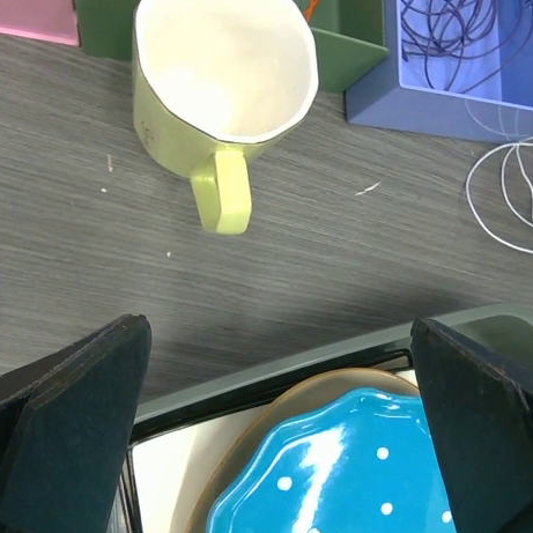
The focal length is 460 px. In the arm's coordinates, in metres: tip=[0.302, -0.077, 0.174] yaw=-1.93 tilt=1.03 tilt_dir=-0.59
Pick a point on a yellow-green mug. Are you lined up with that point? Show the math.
Yellow-green mug: at (226, 60)
Spot straight below the gripper: (192, 324)
Gap right in the image ≈ -0.001 m
Gap up in the image ≈ 0.137 m
Image right, in the arm's axes = (cos(yaw), sin(yaw)) = (cos(-1.93), sin(-1.93)) = (-0.352, -0.936)
Image up, in the arm's axes = (-sin(yaw), cos(yaw)) = (0.936, -0.352)
Move = gap right × image right + gap up × image up = -0.001 × (-0.352, -0.936) + 0.137 × (0.936, -0.352) = (0.129, -0.047) m
New position = tip + move = (0.302, -0.077) + (0.129, -0.047) = (0.431, -0.124) m
Distance to move = √(0.129² + (-0.047)²) = 0.137 m
Lined up (within 0.02 m)? 0.137 ≥ 0.02, so no
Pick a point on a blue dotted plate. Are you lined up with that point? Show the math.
Blue dotted plate: at (343, 474)
Spot straight below the gripper: (192, 324)
Gap right in the image ≈ 0.076 m
Gap up in the image ≈ -0.086 m
Image right, in the arm's axes = (cos(yaw), sin(yaw)) = (cos(-1.93), sin(-1.93)) = (-0.352, -0.936)
Image up, in the arm's axes = (-sin(yaw), cos(yaw)) = (0.936, -0.352)
Move = gap right × image right + gap up × image up = 0.076 × (-0.352, -0.936) + (-0.086) × (0.936, -0.352) = (-0.107, -0.041) m
New position = tip + move = (0.302, -0.077) + (-0.107, -0.041) = (0.195, -0.118) m
Distance to move = √((-0.107)² + (-0.041)²) = 0.115 m
Lined up (within 0.02 m)? 0.115 ≥ 0.02, so no
